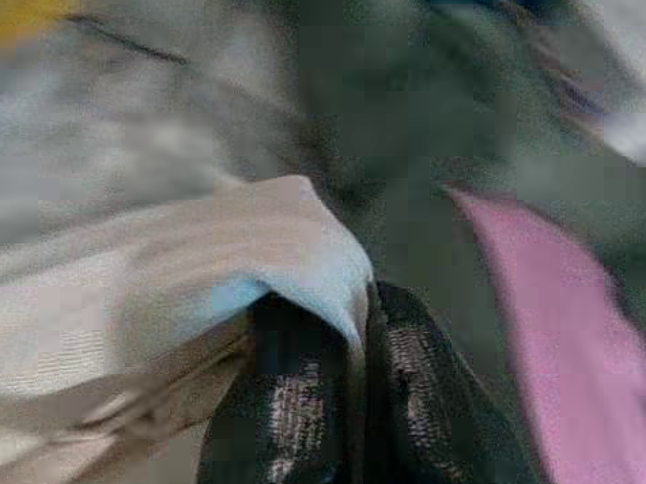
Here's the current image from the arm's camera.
Pixel (529, 110) is how far from the camera?
93.6 cm

Relative to pixel (357, 290), how far back does pixel (517, 90) sit?
88.8 cm

I'm wondering how far pixel (357, 290) is from pixel (10, 165).
89.8 cm

